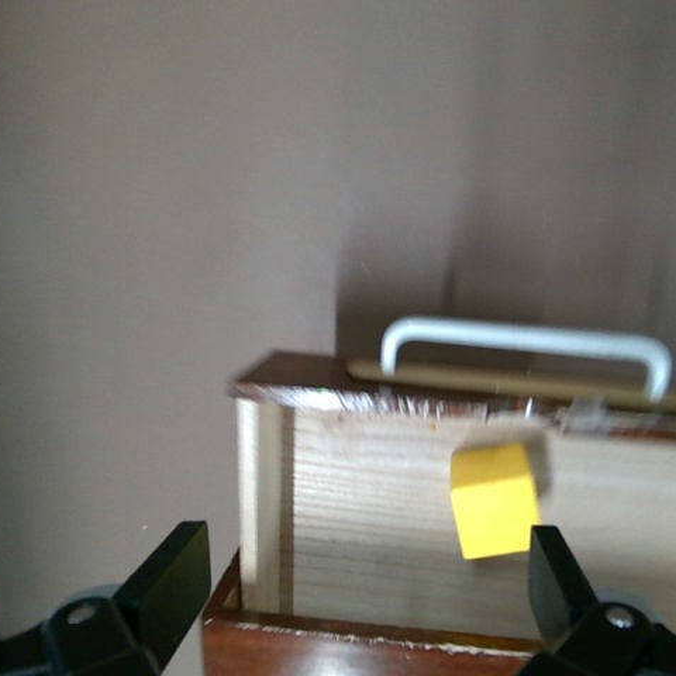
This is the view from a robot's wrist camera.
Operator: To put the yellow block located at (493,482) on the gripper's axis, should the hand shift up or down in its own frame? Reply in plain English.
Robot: For pointing at the yellow block located at (493,482), the required vertical shift in the gripper frame is down.
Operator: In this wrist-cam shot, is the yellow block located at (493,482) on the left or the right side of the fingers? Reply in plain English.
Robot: Horizontally, the yellow block located at (493,482) is offset from the gripper to the right.
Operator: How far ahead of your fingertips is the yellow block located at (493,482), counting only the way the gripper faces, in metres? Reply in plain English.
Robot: Measured along the approach axis, the fingertips are short of the yellow block located at (493,482) by 0.167 m.
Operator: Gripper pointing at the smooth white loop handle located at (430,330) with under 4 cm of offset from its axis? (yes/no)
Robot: no
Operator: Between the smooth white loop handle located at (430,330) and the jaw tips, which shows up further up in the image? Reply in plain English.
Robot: The smooth white loop handle located at (430,330) is further up in the image.
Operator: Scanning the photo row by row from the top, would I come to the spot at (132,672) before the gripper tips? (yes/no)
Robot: No.
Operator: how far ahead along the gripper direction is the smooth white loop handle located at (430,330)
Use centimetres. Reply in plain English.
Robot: The fingertips would draw even with the smooth white loop handle located at (430,330) after a forward move of 16.4 cm.
